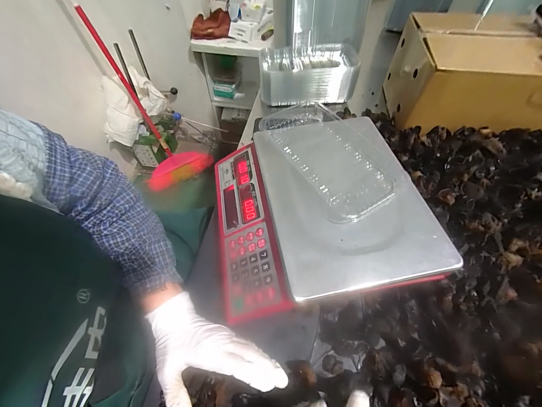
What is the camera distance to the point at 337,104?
0.635m

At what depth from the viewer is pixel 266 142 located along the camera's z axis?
1.381 feet

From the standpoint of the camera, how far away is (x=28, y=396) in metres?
0.159

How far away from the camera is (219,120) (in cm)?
140.9

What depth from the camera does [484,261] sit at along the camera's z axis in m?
0.333

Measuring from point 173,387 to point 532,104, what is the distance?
71.6cm

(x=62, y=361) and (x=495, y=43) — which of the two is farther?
(x=495, y=43)

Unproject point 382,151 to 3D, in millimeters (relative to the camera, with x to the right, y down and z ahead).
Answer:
(181, -84, 395)

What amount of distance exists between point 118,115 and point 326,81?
1.015 meters

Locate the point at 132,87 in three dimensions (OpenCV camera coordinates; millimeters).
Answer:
(-648, -543, 1142)

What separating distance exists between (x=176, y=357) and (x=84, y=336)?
0.376ft

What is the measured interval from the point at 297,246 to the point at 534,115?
53.4 cm

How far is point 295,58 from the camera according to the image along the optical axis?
0.612 metres

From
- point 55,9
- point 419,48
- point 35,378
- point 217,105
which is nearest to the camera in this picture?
point 35,378

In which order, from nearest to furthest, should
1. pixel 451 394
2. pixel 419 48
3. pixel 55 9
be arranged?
pixel 451 394 → pixel 419 48 → pixel 55 9

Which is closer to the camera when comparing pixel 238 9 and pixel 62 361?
pixel 62 361

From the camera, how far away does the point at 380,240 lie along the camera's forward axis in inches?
12.25

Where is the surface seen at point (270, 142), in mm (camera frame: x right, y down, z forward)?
(0, -105, 418)

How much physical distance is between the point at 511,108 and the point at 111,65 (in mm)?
1370

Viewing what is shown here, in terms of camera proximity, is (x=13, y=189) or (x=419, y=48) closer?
(x=13, y=189)

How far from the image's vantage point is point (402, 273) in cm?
29.1

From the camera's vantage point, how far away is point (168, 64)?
119.1 cm

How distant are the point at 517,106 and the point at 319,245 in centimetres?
47.6
